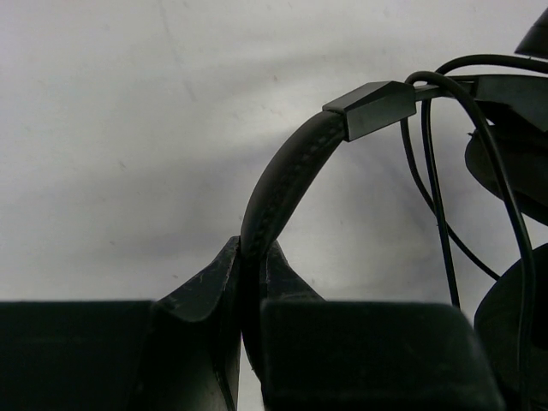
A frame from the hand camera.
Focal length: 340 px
In this photo, of point column 121, row 17 and the earcup at pixel column 514, row 163, the one closer to the camera is the earcup at pixel column 514, row 163.
The estimated depth of the padded headband at pixel column 287, row 175 from the camera is 111 mm.
From where the picture was taken, point column 503, row 375 is about 147 mm away.
Along the camera's viewing axis, point column 457, row 229 is 237 mm out.
Taking point column 498, row 329 as the reference, point column 80, row 229 is farther away by 72 mm.
